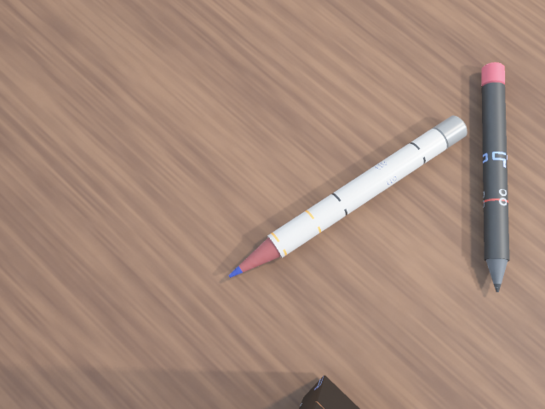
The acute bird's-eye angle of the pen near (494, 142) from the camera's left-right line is 85 degrees.
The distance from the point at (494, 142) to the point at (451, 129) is 0.8 inches.
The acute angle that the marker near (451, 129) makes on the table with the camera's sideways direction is 34 degrees.
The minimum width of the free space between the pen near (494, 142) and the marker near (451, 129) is 0.3 inches.
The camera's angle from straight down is 15 degrees.
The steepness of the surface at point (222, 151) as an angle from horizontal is 0 degrees.
